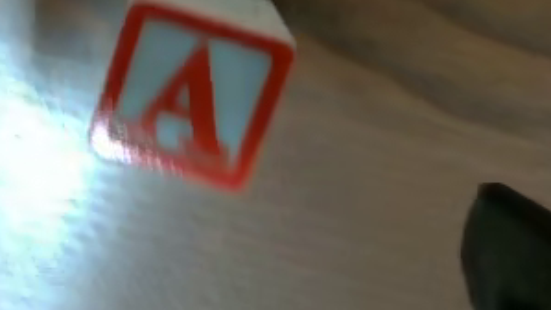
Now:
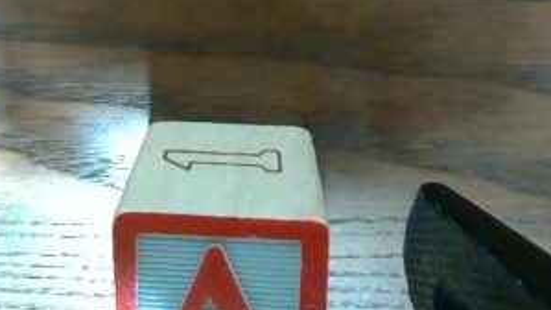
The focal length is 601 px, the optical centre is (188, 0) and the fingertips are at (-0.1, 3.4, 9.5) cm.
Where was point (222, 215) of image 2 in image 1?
[216, 18]
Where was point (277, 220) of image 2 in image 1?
[258, 32]
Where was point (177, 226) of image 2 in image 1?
[179, 18]
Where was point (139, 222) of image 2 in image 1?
[150, 8]
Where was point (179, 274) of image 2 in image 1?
[169, 58]
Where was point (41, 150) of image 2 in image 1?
out of view
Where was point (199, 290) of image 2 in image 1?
[181, 74]
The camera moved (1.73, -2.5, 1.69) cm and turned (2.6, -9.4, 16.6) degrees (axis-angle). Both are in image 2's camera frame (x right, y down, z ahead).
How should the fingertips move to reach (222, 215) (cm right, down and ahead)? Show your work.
Match in image 1: (216, 18)
Lens distortion: small
Corrected for the turn = (216, 18) rotated by (-2.6, 9.4, -16.6) degrees = (323, 22)
Shift in y = 22 - 215 = -193 px
Pixels from centre = 22 - 0 = 22 px
Depth = (focal length * move down - pixels from centre * move ahead) / shift = (601 * (-2.5) - 22 * 1.69) / (-193) = (-1502.5 - 37.18) / (-193) = -1539.68 / (-193) = 8.0 cm
Right of the camera = (x - centre x) * depth / focal length = (222 - 188) * 8.0 / 601 = 0.5 cm
Down from the camera = (y - centre y) * depth / focal length = (215 - 0) * 8.0 / 601 = 2.9 cm
From the fingertips = (right, down, depth) - fingertips = (0.5, 2.9, 8.0) - (-0.1, 3.4, 9.5) = (0.6, -0.5, -1.5) cm
Would the fingertips close on that exact spot? maybe
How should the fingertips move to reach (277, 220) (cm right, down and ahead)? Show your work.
Match in image 1: (258, 32)
Lens distortion: small
Corrected for the turn = (258, 32) rotated by (-2.6, 9.4, -16.6) degrees = (370, 24)
Shift in y = 24 - 220 = -196 px
Pixels from centre = 24 - 0 = 24 px
Depth = (focal length * move down - pixels from centre * move ahead) / shift = (601 * (-2.5) - 24 * 1.69) / (-196) = (-1502.5 - 40.56) / (-196) = -1543.06 / (-196) = 7.9 cm
Right of the camera = (x - centre x) * depth / focal length = (277 - 188) * 7.9 / 601 = 1.2 cm
Down from the camera = (y - centre y) * depth / focal length = (220 - 0) * 7.9 / 601 = 2.9 cm
From the fingertips = (right, down, depth) - fingertips = (1.2, 2.9, 7.9) - (-0.1, 3.4, 9.5) = (1.3, -0.5, -1.6) cm
Would the fingertips close on that exact spot? maybe
